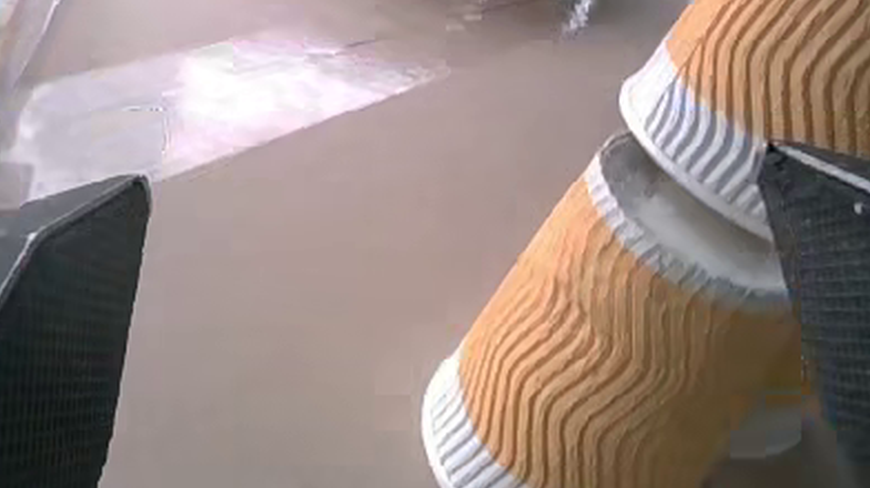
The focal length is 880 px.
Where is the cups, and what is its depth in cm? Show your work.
Pixel: (620, 369)
Edge pixels: (496, 293), (719, 454)
Size in pixels = sqrt((719 - 496)**2 + (454 - 293)**2) = 275 px
Real size ~ 5.8 cm
Depth = focal length * real size / size in pixels = 880 * 5.8 / 275 = 18.6 cm
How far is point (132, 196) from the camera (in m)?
0.095
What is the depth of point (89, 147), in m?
0.252
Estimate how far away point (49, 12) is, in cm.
29.3
